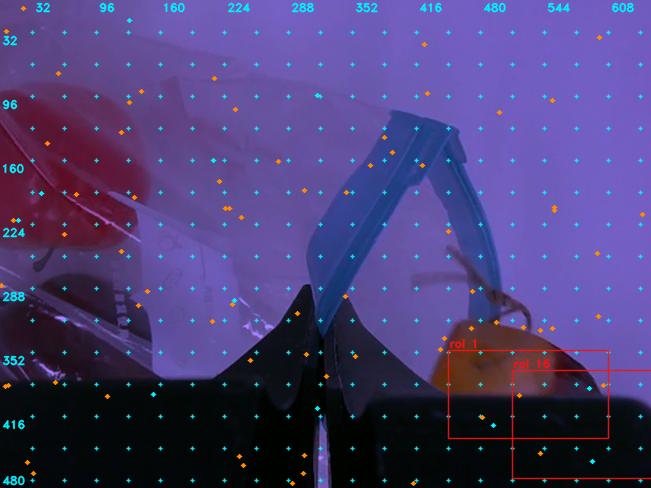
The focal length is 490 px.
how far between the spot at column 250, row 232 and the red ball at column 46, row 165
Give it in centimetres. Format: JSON {"answer_cm": 12.5}
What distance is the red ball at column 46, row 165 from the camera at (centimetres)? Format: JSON {"answer_cm": 24.3}
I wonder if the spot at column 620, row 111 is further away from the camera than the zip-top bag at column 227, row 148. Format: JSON {"answer": true}
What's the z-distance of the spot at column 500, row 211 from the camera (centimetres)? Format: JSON {"answer_cm": 42.1}
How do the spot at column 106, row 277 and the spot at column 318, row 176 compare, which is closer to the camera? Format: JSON {"answer": "spot at column 106, row 277"}
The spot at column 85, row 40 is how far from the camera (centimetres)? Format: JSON {"answer_cm": 26.0}
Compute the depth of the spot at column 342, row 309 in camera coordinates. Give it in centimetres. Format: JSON {"answer_cm": 12.0}
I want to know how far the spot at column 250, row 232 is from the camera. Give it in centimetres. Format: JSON {"answer_cm": 32.0}
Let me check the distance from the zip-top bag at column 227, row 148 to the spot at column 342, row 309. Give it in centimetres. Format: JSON {"answer_cm": 21.6}
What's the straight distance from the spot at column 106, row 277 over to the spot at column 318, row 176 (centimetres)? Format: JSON {"answer_cm": 15.1}
